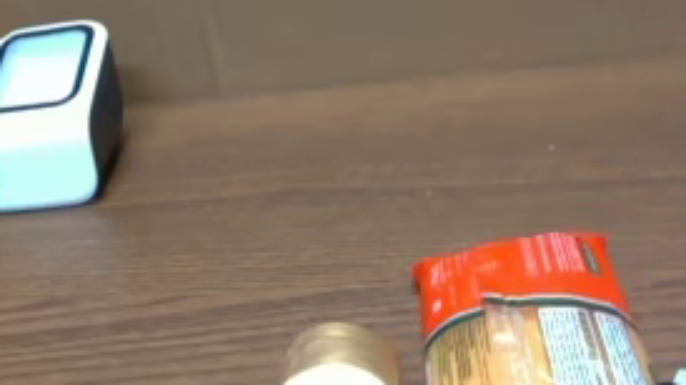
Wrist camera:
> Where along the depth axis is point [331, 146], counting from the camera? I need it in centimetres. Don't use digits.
Fifty-five centimetres
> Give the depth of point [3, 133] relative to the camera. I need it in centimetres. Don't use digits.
Fifty centimetres
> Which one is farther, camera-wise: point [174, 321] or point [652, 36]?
Point [652, 36]
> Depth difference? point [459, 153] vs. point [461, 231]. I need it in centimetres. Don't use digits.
Seven centimetres
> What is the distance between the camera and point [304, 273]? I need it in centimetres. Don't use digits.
Forty-three centimetres
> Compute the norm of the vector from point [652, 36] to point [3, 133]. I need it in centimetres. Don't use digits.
Forty-six centimetres
